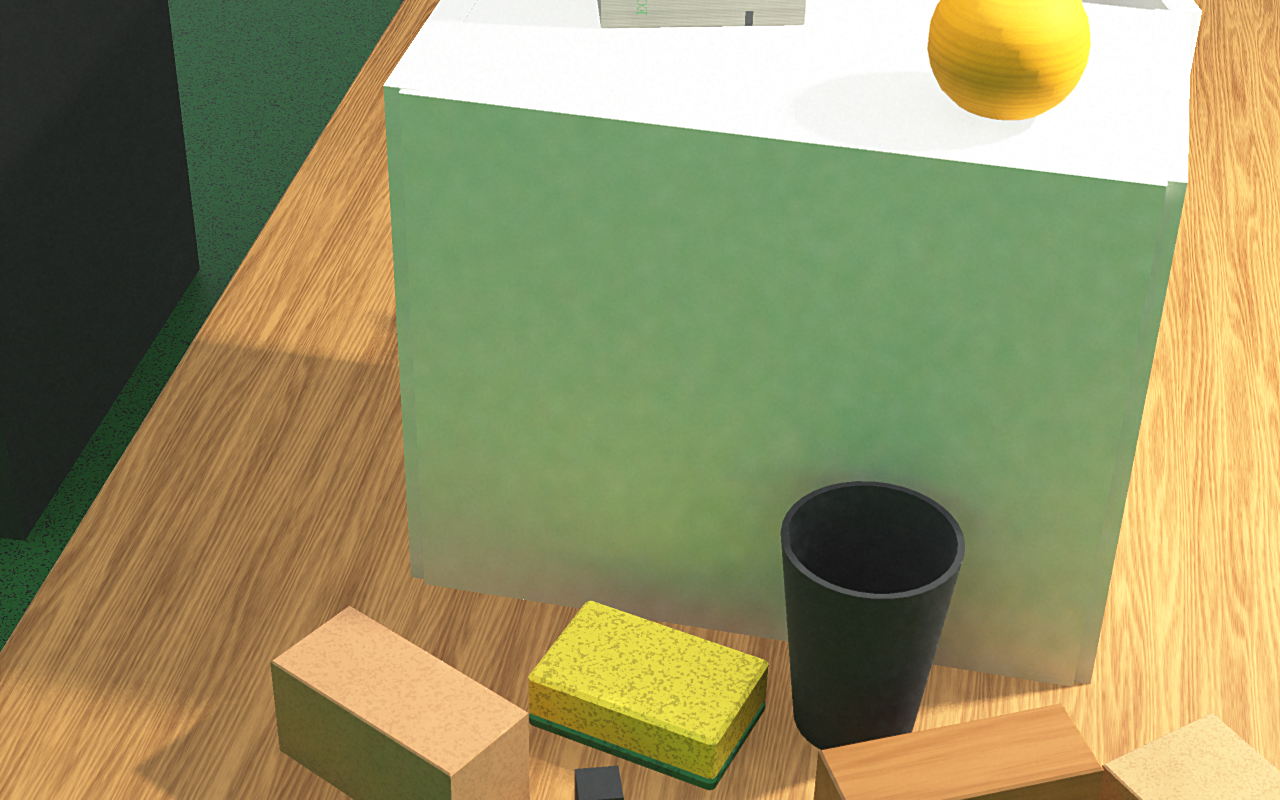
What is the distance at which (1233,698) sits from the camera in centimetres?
97.5

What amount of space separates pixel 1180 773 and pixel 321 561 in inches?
16.16

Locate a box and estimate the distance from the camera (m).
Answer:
[395,719], 0.878 m

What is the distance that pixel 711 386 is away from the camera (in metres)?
0.925

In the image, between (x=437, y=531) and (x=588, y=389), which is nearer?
(x=588, y=389)

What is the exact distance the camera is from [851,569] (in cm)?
95.1

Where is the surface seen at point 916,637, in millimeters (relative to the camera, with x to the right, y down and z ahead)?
(114, 98, 893)

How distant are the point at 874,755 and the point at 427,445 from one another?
25.1 centimetres

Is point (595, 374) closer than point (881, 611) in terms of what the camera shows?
No

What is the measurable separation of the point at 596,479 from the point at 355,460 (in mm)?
185

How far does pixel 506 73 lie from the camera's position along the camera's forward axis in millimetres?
889

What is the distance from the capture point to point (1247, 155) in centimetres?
138.0

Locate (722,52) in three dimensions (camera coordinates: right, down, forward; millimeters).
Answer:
(35, -146, 909)

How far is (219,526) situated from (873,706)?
13.55 inches

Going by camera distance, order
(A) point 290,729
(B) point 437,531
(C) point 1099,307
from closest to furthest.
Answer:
(C) point 1099,307 < (A) point 290,729 < (B) point 437,531

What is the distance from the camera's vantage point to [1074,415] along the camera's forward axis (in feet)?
2.935

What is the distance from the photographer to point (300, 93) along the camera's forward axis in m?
3.273

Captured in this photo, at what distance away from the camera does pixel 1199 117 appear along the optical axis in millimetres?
1420
